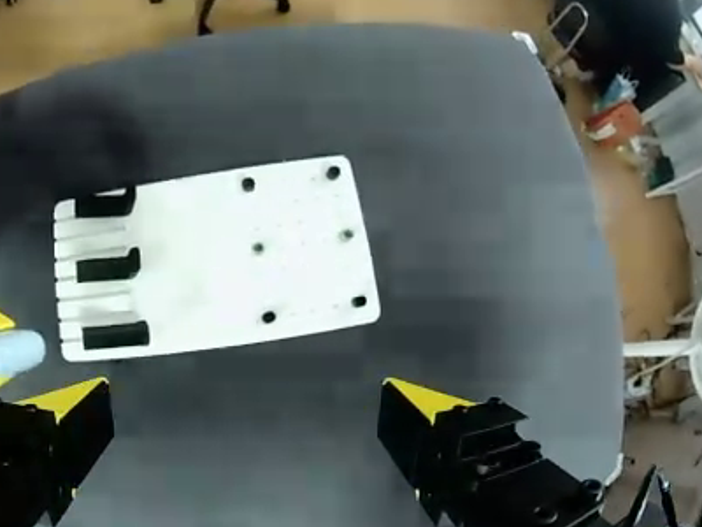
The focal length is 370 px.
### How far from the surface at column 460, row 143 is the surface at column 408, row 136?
6.7 cm

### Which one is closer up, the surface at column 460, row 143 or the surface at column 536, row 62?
the surface at column 460, row 143

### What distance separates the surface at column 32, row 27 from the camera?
97.4 cm

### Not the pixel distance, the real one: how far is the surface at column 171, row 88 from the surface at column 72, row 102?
12.2 cm

